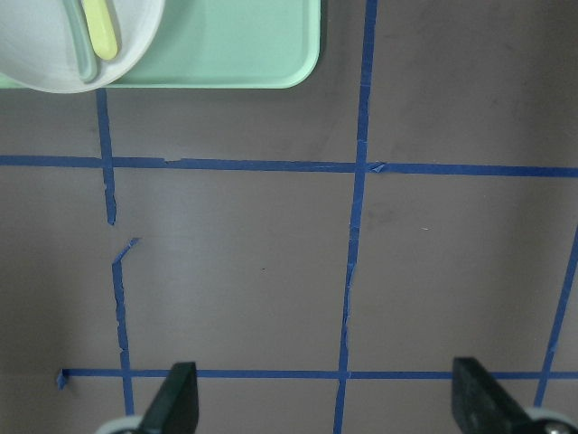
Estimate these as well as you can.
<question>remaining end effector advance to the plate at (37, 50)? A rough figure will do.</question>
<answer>~23 cm</answer>
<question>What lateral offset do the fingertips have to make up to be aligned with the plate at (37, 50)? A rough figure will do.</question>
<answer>24 cm to the left</answer>
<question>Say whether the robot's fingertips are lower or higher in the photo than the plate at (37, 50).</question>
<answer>lower</answer>
